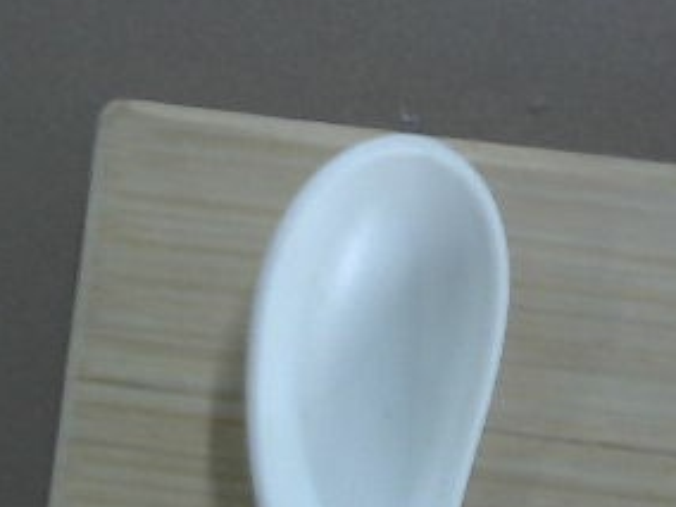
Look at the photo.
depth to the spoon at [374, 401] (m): 0.151
